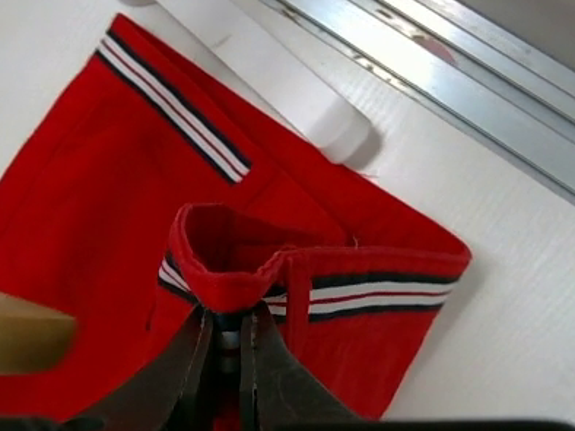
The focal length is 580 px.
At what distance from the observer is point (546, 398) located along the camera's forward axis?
0.297 meters

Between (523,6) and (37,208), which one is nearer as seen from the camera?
(523,6)

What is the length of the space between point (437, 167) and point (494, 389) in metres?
0.120

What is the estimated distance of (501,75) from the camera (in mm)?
317

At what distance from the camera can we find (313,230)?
1.049ft

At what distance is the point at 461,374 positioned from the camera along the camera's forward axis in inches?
12.08

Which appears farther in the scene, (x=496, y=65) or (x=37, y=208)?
(x=37, y=208)

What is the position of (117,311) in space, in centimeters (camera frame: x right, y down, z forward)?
(-10.7, 6.0, 35.4)

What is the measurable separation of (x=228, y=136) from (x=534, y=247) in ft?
0.578

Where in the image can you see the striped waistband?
(266,263)

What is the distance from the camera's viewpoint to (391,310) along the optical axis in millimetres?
256

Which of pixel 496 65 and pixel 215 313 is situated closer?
pixel 215 313

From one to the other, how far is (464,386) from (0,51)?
1.199ft

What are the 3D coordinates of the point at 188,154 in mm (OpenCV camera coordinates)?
(-60, -37, 347)

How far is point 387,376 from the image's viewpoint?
290 millimetres

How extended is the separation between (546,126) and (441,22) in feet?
0.260

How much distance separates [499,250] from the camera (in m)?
0.305

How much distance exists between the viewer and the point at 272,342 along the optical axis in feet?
0.369
